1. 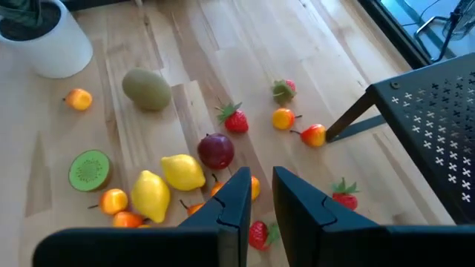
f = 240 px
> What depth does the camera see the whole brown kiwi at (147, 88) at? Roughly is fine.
327 millimetres
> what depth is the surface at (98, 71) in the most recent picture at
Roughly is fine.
387 millimetres
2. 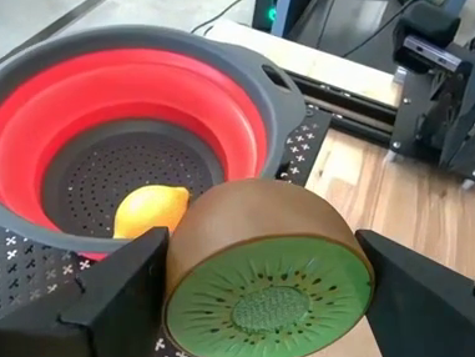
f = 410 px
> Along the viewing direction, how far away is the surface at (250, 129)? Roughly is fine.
298 millimetres
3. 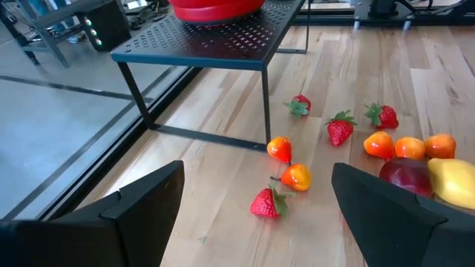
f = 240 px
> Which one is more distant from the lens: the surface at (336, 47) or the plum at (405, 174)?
the surface at (336, 47)
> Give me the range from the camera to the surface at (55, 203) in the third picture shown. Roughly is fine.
303 millimetres
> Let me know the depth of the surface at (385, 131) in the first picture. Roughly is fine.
365 millimetres
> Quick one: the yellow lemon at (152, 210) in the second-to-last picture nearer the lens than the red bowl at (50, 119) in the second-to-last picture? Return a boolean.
true
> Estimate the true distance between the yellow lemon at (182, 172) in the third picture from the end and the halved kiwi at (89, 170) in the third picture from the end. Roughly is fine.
113 millimetres
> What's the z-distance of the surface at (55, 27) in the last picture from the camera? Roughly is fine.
2888 millimetres
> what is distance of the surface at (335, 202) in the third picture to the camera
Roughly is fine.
269 millimetres
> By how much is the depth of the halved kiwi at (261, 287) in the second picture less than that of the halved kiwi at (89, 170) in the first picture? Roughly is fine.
205 millimetres
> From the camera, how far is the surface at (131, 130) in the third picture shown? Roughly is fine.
392 millimetres
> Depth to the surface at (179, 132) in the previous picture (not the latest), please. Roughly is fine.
347 millimetres
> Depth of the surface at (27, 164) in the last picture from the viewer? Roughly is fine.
1653 millimetres
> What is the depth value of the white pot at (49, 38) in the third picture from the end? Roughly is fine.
323 millimetres
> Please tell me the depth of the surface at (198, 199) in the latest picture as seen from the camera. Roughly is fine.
297 millimetres
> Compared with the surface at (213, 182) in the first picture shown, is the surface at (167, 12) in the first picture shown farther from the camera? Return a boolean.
true
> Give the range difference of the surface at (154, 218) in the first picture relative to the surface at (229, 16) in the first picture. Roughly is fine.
-169 millimetres
